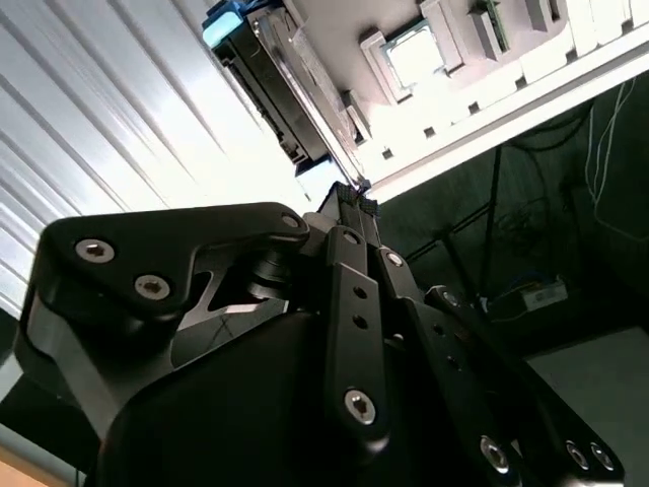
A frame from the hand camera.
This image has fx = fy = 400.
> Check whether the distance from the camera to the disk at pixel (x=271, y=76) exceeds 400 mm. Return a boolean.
false
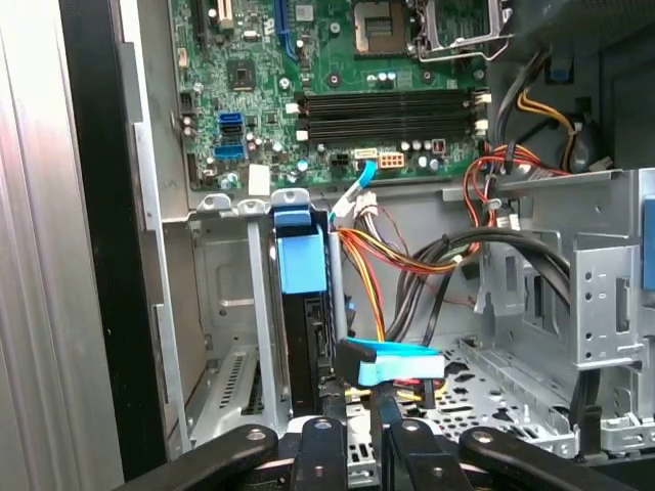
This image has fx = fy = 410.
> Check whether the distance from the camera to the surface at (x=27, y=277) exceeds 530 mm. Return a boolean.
false
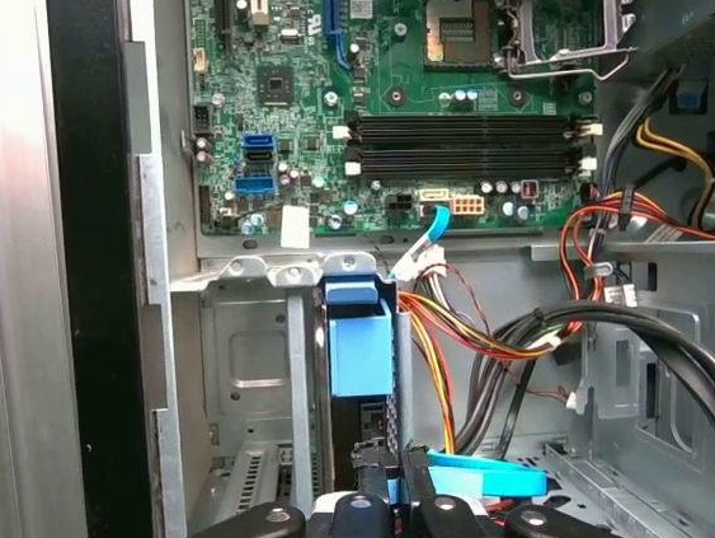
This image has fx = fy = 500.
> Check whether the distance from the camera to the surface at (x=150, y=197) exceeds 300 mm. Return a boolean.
false
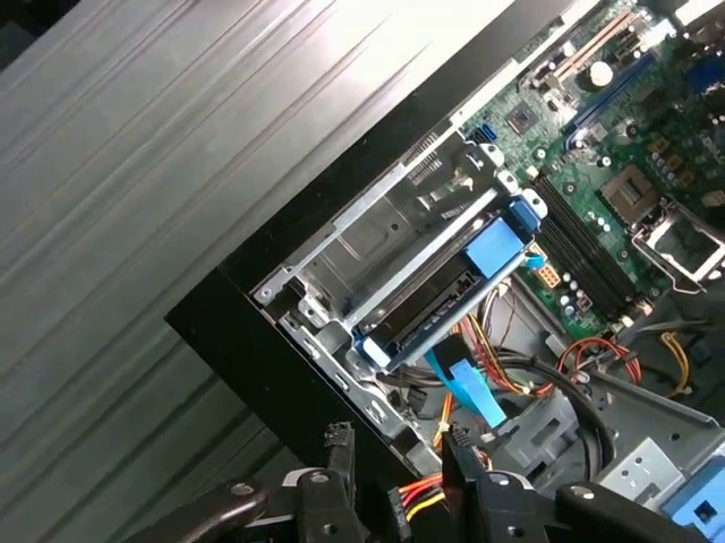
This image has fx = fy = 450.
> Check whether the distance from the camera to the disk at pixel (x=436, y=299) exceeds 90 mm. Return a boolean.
true
